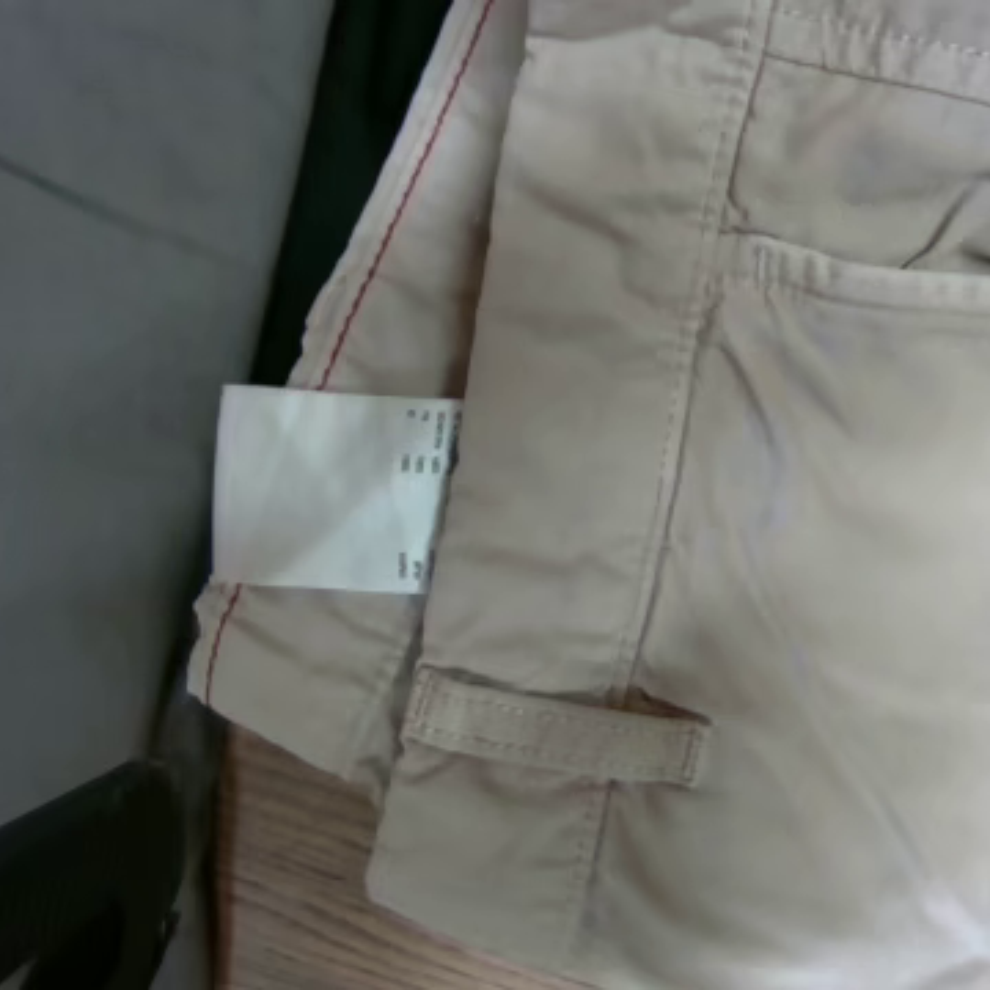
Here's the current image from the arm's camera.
Please find the distance between the grey garment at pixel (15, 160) and the gripper's fingertips. Tell me briefly.
Around 17.9 cm to the grey garment.
